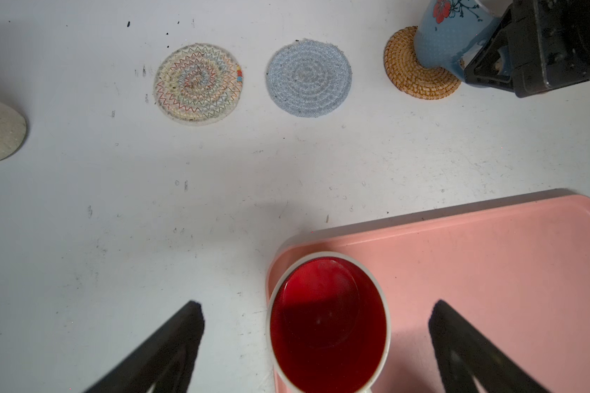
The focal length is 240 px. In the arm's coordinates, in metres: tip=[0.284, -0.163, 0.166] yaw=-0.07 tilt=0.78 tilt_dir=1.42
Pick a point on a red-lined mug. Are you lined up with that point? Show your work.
Red-lined mug: pixel (328, 327)
Spot straight below the gripper: (303, 279)
Offset right in the image ≈ 0.025 m
Offset up in the image ≈ -0.040 m
Image right, in the arm's axes = (cos(yaw), sin(yaw)) = (cos(-0.07), sin(-0.07)) = (0.998, -0.070)
Image up, in the arm's axes = (-sin(yaw), cos(yaw)) = (0.070, 0.998)
Move = offset right × image right + offset up × image up = 0.025 × (0.998, -0.070) + (-0.040) × (0.070, 0.998) = (0.022, -0.042) m
Goal = tip + move = (0.284, -0.163) + (0.022, -0.042) = (0.306, -0.205) m
Distance to move = √(0.022² + (-0.042)²) = 0.047 m
Lined up (within 0.02 m)? 0.047 ≥ 0.02, so no
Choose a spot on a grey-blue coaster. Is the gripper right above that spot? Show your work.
Grey-blue coaster: pixel (310, 69)
Spot straight below the gripper: (303, 279)
Offset right in the image ≈ 0.007 m
Offset up in the image ≈ 0.231 m
Image right, in the arm's axes = (cos(yaw), sin(yaw)) = (cos(-0.07), sin(-0.07)) = (0.998, -0.070)
Image up, in the arm's axes = (-sin(yaw), cos(yaw)) = (0.070, 0.998)
Move = offset right × image right + offset up × image up = 0.007 × (0.998, -0.070) + 0.231 × (0.070, 0.998) = (0.023, 0.230) m
Goal = tip + move = (0.284, -0.163) + (0.023, 0.230) = (0.307, 0.067) m
Distance to move = √(0.023² + 0.230²) = 0.231 m
Lined up (within 0.02 m)? 0.231 ≥ 0.02, so no
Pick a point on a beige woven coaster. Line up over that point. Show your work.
Beige woven coaster: pixel (430, 84)
Spot straight below the gripper: (303, 279)
Offset right in the image ≈ 0.161 m
Offset up in the image ≈ 0.216 m
Image right, in the arm's axes = (cos(yaw), sin(yaw)) = (cos(-0.07), sin(-0.07)) = (0.998, -0.070)
Image up, in the arm's axes = (-sin(yaw), cos(yaw)) = (0.070, 0.998)
Move = offset right × image right + offset up × image up = 0.161 × (0.998, -0.070) + 0.216 × (0.070, 0.998) = (0.176, 0.204) m
Goal = tip + move = (0.284, -0.163) + (0.176, 0.204) = (0.460, 0.041) m
Distance to move = √(0.176² + 0.204²) = 0.269 m
Lined up already (within 0.02 m)? 0.269 ≥ 0.02, so no
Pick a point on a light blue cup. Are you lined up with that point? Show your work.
Light blue cup: pixel (449, 16)
Spot straight below the gripper: (303, 279)
Offset right in the image ≈ 0.139 m
Offset up in the image ≈ 0.228 m
Image right, in the arm's axes = (cos(yaw), sin(yaw)) = (cos(-0.07), sin(-0.07)) = (0.998, -0.070)
Image up, in the arm's axes = (-sin(yaw), cos(yaw)) = (0.070, 0.998)
Move = offset right × image right + offset up × image up = 0.139 × (0.998, -0.070) + 0.228 × (0.070, 0.998) = (0.155, 0.218) m
Goal = tip + move = (0.284, -0.163) + (0.155, 0.218) = (0.439, 0.055) m
Distance to move = √(0.155² + 0.218²) = 0.267 m
Lined up (within 0.02 m)? 0.267 ≥ 0.02, so no
